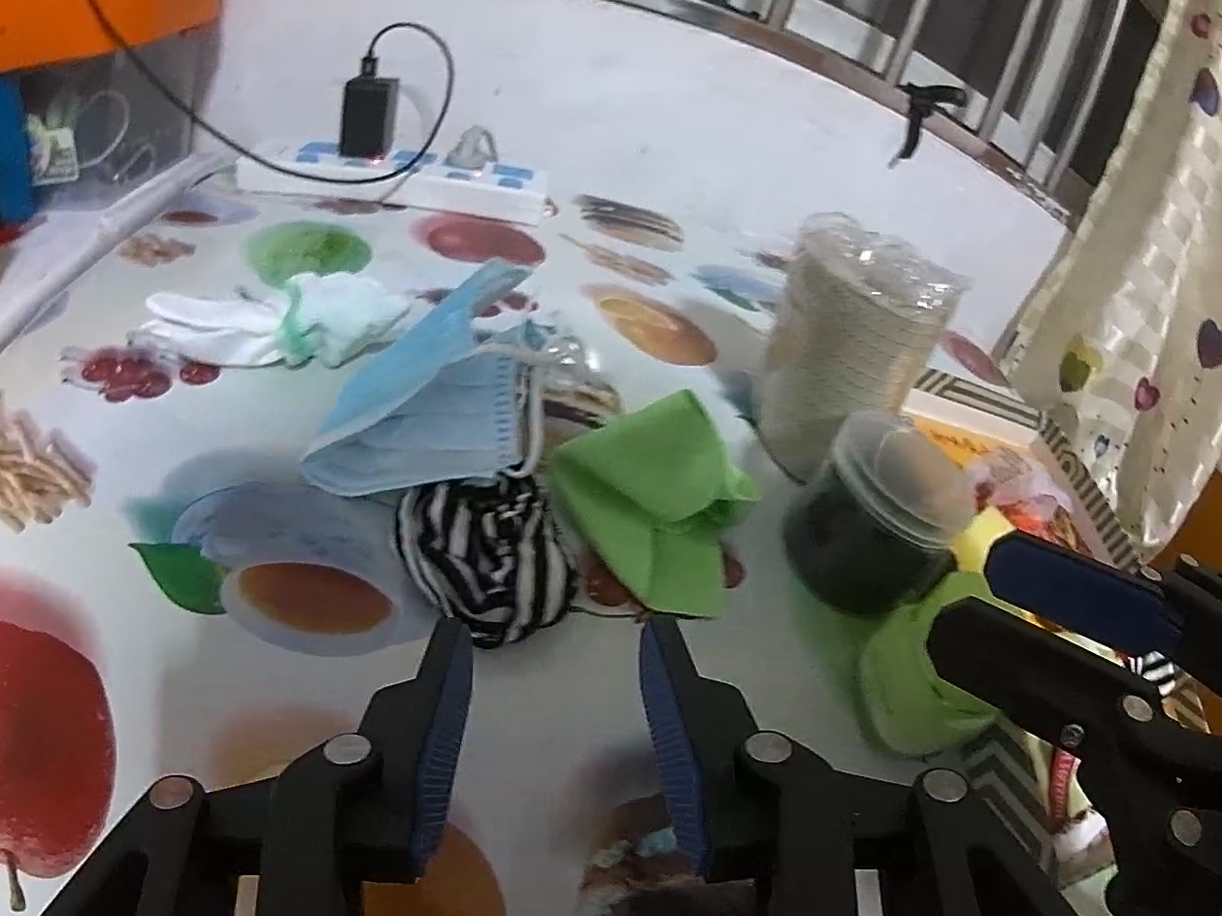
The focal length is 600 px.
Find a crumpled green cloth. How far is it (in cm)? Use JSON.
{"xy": [650, 500], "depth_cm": 20.9}
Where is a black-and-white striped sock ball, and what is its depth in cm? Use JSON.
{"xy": [489, 563], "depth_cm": 18.1}
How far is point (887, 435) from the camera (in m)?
0.219
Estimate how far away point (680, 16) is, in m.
0.410
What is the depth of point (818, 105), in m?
0.456
